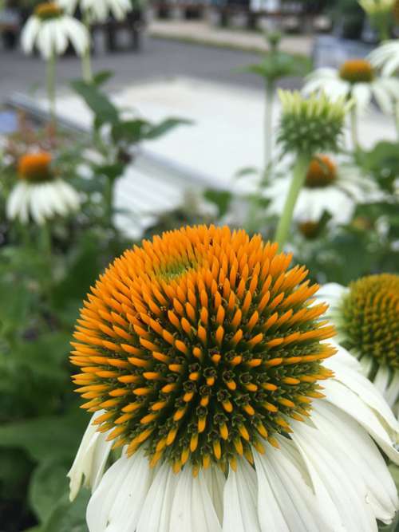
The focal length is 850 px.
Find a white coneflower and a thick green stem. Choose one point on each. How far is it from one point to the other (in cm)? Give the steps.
White coneflower: at (324, 191), depth ≈ 56.8 cm
Thick green stem: at (292, 199), depth ≈ 39.8 cm
Offset in the image plane ≈ 4.4 cm
Depth offset = 56.8 − 39.8 = 17.0 cm
Straight-line distance = √(offset in the image plane² + depth offset²) = √(4.4² + 17.0²) = 17.6 cm
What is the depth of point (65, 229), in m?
0.82
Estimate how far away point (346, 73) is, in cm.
61.9
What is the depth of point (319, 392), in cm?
29.6
